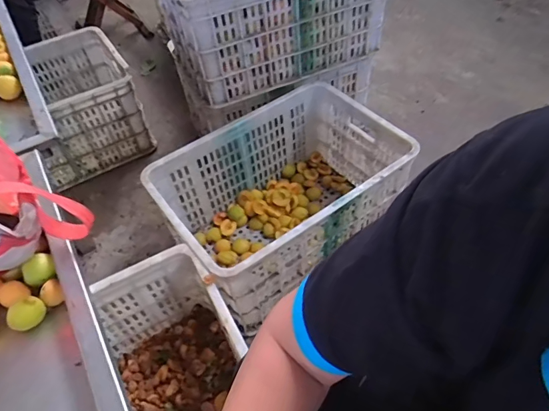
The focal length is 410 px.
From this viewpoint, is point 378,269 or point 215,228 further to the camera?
point 215,228

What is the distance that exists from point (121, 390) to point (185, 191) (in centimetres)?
61.5

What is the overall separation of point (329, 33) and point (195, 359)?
30.97 inches

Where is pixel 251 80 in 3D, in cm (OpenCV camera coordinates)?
(-5.6, -30.1, 99.7)

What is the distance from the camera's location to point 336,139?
3.621 feet

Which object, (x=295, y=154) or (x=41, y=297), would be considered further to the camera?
(x=295, y=154)

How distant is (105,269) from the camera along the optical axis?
3.479 feet

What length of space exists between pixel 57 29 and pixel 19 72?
85.4cm

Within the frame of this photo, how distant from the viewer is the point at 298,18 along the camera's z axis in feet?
3.040

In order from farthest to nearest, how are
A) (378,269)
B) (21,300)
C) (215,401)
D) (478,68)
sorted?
(478,68) > (215,401) > (21,300) > (378,269)

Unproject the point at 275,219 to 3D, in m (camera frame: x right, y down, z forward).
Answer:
(0.002, 0.035, 1.075)

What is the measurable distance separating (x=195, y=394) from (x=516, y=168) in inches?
29.94

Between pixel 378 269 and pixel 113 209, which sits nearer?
pixel 378 269

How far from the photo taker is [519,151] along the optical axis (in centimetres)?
20.5

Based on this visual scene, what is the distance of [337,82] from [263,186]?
1.142ft

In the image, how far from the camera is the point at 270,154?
1.104 m

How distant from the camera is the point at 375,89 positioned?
1337 mm

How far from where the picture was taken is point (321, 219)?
0.797m

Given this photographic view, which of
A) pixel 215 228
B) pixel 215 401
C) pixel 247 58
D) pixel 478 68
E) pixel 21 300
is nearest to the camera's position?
pixel 21 300

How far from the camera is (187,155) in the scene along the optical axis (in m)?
0.943

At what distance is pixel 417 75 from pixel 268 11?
72.5 centimetres

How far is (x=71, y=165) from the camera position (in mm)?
1216

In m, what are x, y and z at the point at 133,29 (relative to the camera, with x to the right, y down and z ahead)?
(-0.588, -0.737, 1.737)
